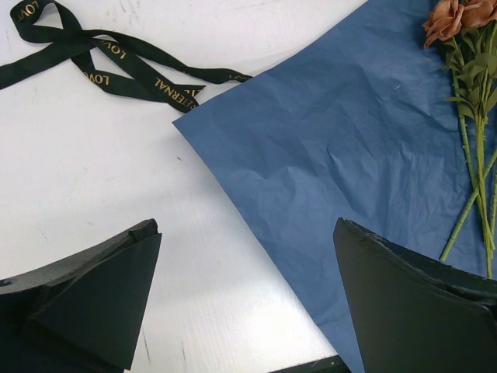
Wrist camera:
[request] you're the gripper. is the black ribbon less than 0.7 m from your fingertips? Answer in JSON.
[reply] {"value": true}
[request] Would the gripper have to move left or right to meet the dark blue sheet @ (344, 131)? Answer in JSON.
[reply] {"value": "right"}
